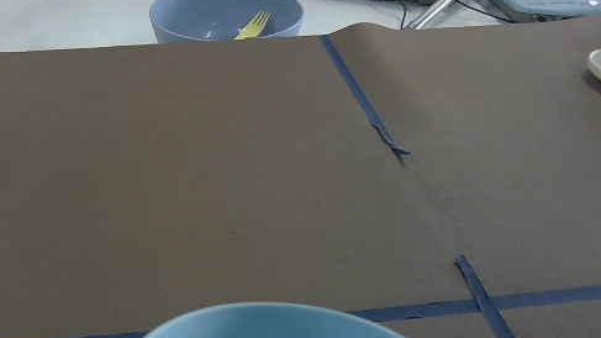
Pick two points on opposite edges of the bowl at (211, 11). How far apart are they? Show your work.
True size: about 19.6 cm
Edges: (149, 15), (302, 8)
Size in pixels = sqrt((302 - 149)^2 + (15 - 8)^2) = 153 px
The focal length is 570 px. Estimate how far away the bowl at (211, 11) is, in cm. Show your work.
Depth = focal length * true size / size in pixels = 570 * 19.6 / 153 = 73.0 cm
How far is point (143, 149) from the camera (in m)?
0.48
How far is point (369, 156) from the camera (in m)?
0.47
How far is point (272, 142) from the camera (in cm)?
48.3
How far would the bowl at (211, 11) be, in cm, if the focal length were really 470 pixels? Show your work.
Depth = focal length * true size / size in pixels = 470 * 19.6 / 153 = 60.2 cm
